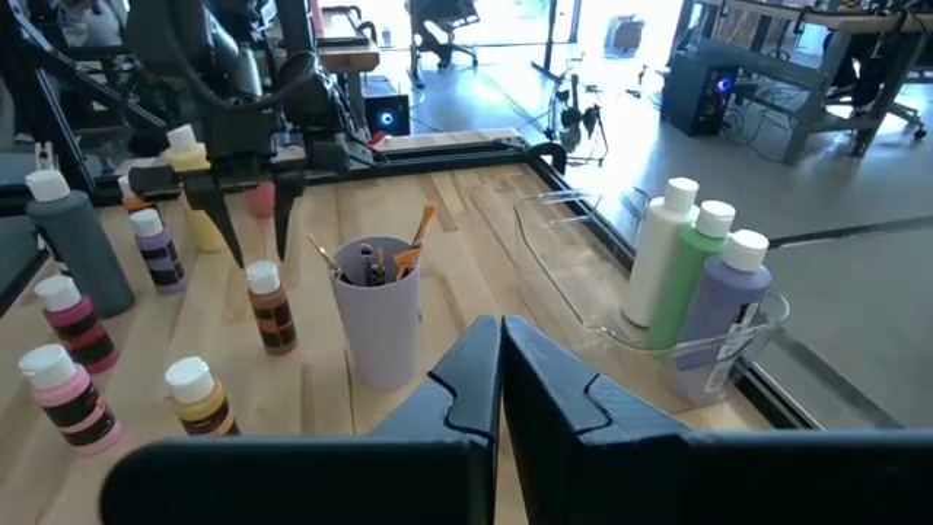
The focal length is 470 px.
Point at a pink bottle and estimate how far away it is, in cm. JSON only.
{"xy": [66, 394], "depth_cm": 35.2}
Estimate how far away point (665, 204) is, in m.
0.448
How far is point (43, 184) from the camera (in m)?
0.432
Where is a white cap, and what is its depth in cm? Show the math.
Location: (47, 365)
Edge pixels: (35, 349), (59, 385)
Span in pixels = √((59 − 35)² + (385 − 349)²) = 43 px
Physical span ≈ 3.2 cm
Depth = focal length × physical span ÷ span in pixels = 470 × 3.2 ÷ 43 = 35.0 cm
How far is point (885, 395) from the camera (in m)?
1.458
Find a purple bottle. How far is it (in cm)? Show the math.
Location: (153, 238)
Edge pixels: (142, 211), (176, 293)
Span in pixels = √((176 − 142)² + (293 − 211)²) = 89 px
Physical span ≈ 10.2 cm
Depth = focal length × physical span ÷ span in pixels = 470 × 10.2 ÷ 89 = 53.9 cm
